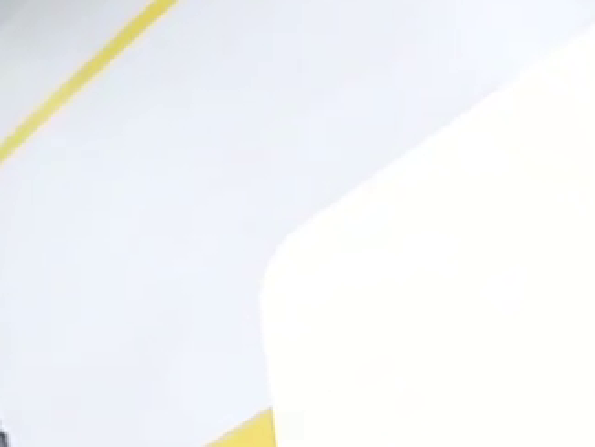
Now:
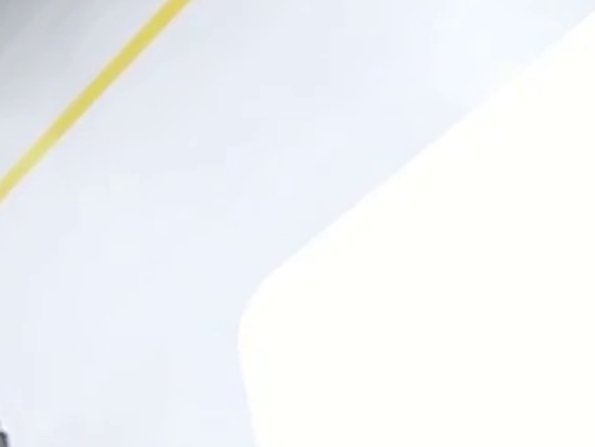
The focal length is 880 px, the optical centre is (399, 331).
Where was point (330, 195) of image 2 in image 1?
[353, 161]
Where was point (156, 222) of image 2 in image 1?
[176, 176]
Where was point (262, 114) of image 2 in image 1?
[291, 75]
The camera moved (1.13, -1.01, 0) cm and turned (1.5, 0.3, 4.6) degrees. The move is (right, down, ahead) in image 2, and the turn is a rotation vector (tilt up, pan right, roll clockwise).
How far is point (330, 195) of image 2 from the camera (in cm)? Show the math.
In image 1: (353, 161)
Lens distortion: small
With the camera's turn undone = (353, 161) rotated by (-1.5, -0.3, -4.6) degrees = (336, 189)
Disparity in x = 336 − 330 = 6 px, too small to triangulate
Depth by eye ≈ 166.2 cm
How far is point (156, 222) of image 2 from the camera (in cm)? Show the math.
In image 1: (176, 176)
Lens distortion: small
With the camera's turn undone = (176, 176) rotated by (-1.5, -0.3, -4.6) degrees = (161, 218)
Disparity in x = 161 − 156 = 5 px, too small to triangulate
Depth by eye ≈ 200.8 cm
